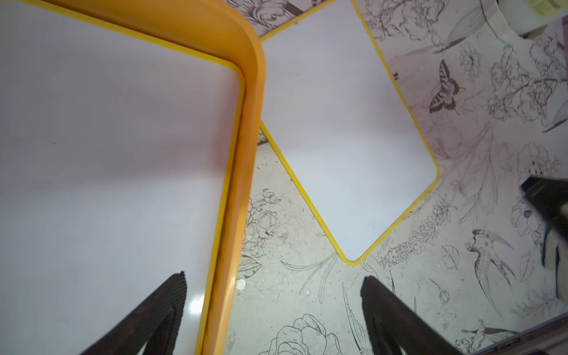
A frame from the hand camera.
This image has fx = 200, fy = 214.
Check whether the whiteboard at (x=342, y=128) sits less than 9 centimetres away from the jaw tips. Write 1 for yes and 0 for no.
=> 0
